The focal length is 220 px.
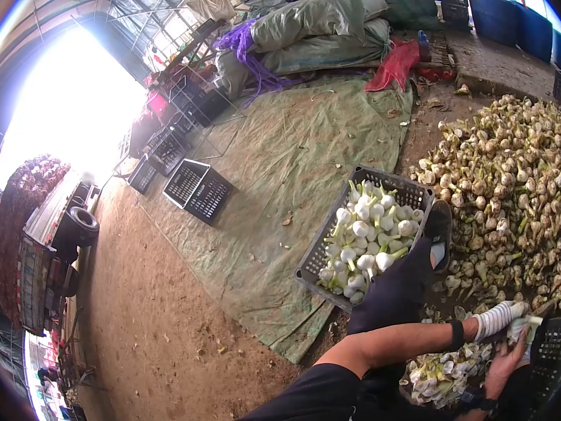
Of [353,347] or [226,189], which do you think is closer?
[353,347]

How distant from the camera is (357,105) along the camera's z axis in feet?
3.92

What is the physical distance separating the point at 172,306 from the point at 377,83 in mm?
2012

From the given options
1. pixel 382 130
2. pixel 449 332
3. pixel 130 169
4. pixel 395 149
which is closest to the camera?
pixel 449 332

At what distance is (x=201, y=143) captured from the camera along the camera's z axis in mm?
1991

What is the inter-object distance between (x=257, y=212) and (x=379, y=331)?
0.92m

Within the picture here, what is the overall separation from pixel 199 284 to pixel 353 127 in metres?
1.25

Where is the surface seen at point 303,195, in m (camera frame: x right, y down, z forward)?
(0.113, -0.071, 1.044)

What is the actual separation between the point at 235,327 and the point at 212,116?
2135 millimetres

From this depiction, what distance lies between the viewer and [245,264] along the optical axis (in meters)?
1.02

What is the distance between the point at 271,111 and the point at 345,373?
1768mm

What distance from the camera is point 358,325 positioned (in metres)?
0.35

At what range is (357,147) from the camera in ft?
3.44

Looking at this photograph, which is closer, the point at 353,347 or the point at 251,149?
the point at 353,347

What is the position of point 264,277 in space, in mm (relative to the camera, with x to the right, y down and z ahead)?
(-73, 300, 929)

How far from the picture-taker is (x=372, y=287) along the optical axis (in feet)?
1.16

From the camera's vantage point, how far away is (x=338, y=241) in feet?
2.25

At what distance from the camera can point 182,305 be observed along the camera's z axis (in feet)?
3.63

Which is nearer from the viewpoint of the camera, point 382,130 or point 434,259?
point 434,259

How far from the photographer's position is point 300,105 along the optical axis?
1514 millimetres

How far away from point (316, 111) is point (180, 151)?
1545 millimetres

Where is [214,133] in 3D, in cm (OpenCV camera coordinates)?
(-65.0, -75.0, 195.7)

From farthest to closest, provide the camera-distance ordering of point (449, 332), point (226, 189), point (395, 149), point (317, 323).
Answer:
point (226, 189) > point (395, 149) > point (317, 323) > point (449, 332)
